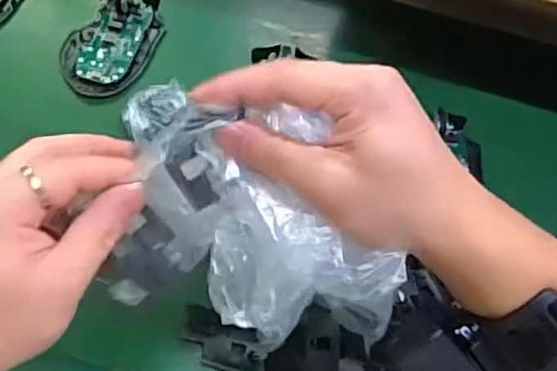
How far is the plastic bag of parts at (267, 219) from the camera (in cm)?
31.7
